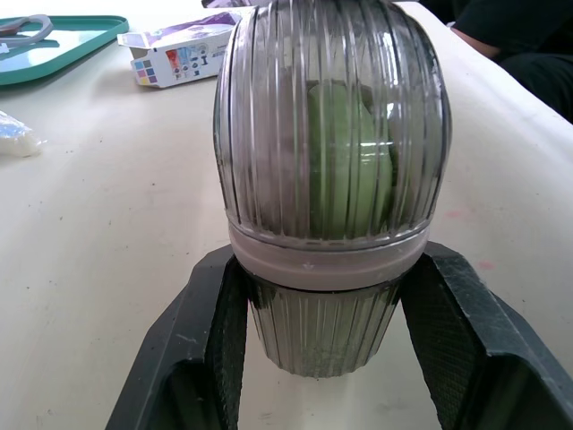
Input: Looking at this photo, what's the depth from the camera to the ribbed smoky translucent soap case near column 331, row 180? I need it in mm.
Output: 59
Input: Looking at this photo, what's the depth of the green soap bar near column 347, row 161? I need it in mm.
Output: 58
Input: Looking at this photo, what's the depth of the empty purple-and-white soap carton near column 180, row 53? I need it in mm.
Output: 307
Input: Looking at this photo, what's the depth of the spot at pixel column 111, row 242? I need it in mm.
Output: 174
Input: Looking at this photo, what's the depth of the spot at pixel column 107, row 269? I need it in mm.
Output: 162
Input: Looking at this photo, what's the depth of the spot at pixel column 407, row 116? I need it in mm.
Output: 61
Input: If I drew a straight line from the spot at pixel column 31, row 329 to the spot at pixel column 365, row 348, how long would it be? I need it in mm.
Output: 135
